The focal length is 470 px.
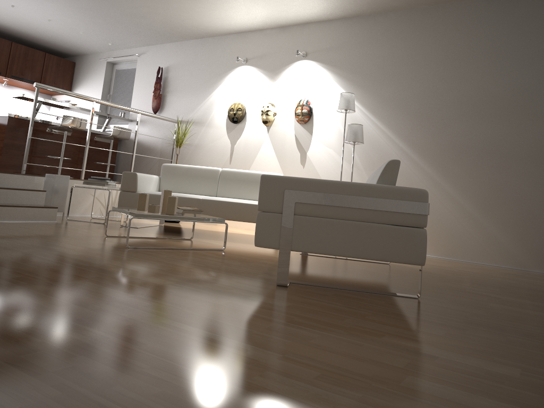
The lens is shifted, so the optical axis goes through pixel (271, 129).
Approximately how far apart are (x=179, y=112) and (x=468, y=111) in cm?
423

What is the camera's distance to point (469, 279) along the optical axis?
3.43 metres

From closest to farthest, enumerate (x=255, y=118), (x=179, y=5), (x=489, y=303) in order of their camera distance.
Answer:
(x=489, y=303) → (x=179, y=5) → (x=255, y=118)

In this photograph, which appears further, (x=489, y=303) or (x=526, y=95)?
(x=526, y=95)

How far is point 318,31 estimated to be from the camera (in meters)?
6.13

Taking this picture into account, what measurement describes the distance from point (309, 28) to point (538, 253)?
146 inches

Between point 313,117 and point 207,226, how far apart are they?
198 cm

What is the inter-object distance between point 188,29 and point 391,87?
3.19 metres

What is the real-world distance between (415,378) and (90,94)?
8.34m

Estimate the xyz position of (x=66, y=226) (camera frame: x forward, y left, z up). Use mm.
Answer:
(4399, 1942, -917)

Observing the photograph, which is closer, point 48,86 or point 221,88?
point 48,86

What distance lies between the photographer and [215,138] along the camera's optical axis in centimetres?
677

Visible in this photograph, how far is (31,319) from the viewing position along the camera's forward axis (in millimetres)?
1483

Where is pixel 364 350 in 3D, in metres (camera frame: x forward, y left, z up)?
(1.50, -0.30, -0.71)

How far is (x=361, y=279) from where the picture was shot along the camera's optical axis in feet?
9.66

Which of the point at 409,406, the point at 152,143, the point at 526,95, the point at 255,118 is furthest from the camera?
the point at 152,143

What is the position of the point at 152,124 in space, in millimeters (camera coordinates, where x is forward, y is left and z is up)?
(7552, 1936, 81)

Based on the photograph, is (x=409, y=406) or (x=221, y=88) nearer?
(x=409, y=406)

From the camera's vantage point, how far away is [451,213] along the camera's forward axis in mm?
4847

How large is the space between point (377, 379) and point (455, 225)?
154 inches

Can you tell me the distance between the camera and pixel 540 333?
6.38 feet

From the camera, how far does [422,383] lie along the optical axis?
125 cm

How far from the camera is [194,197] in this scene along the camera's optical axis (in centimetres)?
477
